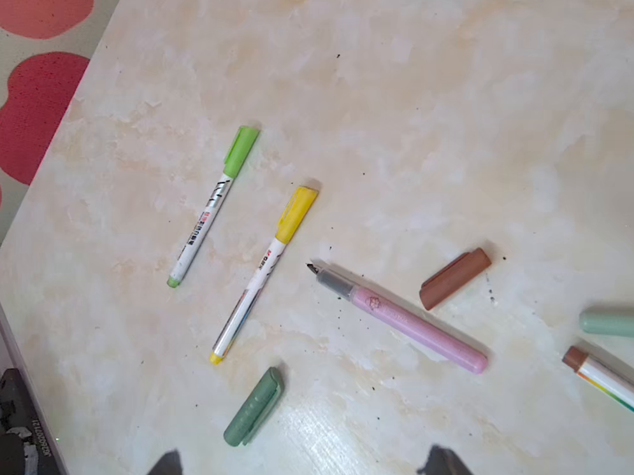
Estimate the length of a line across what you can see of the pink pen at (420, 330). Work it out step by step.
Real span ≈ 12.0 cm
Edge pixels: (307, 266), (484, 367)
Span in pixels = √((484 − 307)² + (367 − 266)²) = 204 px
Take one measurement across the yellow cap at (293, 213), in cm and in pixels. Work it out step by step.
Real span ≈ 4.0 cm
Edge pixels: (278, 239), (309, 188)
Span in pixels = √((309 − 278)² + (239 − 188)²) = 60 px
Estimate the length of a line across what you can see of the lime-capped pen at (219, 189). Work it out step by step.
Real span ≈ 14.0 cm
Edge pixels: (171, 286), (251, 127)
Span in pixels = √((251 − 171)² + (286 − 127)²) = 178 px
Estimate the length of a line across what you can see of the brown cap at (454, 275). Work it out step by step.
Real span ≈ 4.2 cm
Edge pixels: (421, 300), (485, 253)
Span in pixels = √((485 − 421)² + (300 − 253)²) = 79 px
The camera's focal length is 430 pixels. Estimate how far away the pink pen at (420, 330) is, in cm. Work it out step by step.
Depth = focal length × real span ÷ span in pixels = 430 × 12.0 ÷ 204 = 25.3 cm
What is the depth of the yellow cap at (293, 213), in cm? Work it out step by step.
Depth = focal length × real span ÷ span in pixels = 430 × 4.0 ÷ 60 = 28.7 cm
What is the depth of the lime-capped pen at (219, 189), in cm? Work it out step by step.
Depth = focal length × real span ÷ span in pixels = 430 × 14.0 ÷ 178 = 33.8 cm
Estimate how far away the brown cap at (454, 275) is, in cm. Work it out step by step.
Depth = focal length × real span ÷ span in pixels = 430 × 4.2 ÷ 79 = 22.9 cm
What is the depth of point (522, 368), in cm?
21.6
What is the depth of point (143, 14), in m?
0.472
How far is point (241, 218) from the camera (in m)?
0.339
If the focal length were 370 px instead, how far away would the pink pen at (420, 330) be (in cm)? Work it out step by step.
Depth = focal length × real span ÷ span in pixels = 370 × 12.0 ÷ 204 = 21.8 cm
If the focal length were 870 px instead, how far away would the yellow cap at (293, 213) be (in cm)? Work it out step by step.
Depth = focal length × real span ÷ span in pixels = 870 × 4.0 ÷ 60 = 58.0 cm
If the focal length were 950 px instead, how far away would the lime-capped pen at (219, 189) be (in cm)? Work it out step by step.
Depth = focal length × real span ÷ span in pixels = 950 × 14.0 ÷ 178 = 74.7 cm
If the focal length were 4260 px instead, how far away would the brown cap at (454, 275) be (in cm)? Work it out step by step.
Depth = focal length × real span ÷ span in pixels = 4260 × 4.2 ÷ 79 = 226.5 cm
